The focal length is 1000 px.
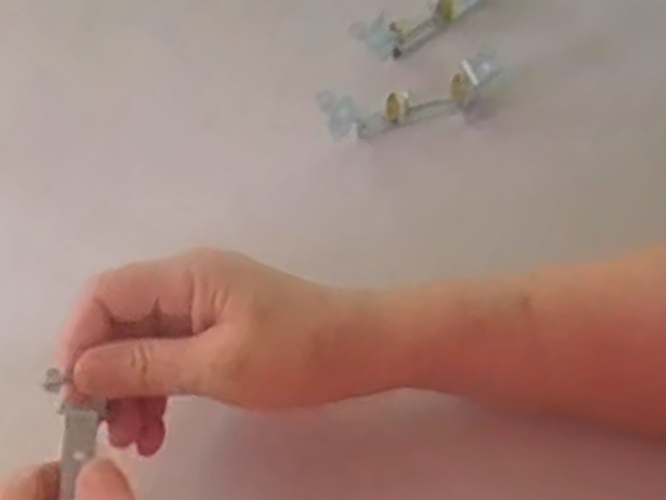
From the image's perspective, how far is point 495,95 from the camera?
1.895ft

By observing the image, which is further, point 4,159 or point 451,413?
point 4,159

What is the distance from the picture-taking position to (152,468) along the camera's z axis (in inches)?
17.75

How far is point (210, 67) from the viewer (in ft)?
1.874

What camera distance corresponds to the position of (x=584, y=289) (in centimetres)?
43.6

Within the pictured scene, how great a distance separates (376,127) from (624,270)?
0.628ft

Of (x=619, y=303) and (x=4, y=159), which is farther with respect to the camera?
(x=4, y=159)

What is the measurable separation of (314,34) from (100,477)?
329mm

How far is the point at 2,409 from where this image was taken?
1.619 ft

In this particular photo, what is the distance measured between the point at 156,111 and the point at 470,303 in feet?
0.760

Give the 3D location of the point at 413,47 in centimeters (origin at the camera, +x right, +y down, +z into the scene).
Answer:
(4.8, -12.2, 61.2)

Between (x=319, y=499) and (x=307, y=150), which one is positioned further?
(x=307, y=150)

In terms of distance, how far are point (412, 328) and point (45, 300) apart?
0.210m

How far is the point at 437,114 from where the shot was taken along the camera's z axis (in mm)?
583

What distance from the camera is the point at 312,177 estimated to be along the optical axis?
57.1cm

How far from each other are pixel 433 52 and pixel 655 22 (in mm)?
145

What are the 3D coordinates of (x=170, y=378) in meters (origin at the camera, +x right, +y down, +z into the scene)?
(-0.066, 0.052, 0.403)

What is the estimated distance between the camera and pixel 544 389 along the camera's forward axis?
0.447 metres

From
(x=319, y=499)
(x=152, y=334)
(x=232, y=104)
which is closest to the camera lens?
(x=152, y=334)

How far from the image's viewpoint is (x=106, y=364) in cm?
41.0

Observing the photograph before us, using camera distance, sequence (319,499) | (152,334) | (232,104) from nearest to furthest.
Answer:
1. (152,334)
2. (319,499)
3. (232,104)

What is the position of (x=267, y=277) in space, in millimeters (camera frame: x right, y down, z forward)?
(-28, 11, 419)

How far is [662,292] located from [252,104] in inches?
9.77
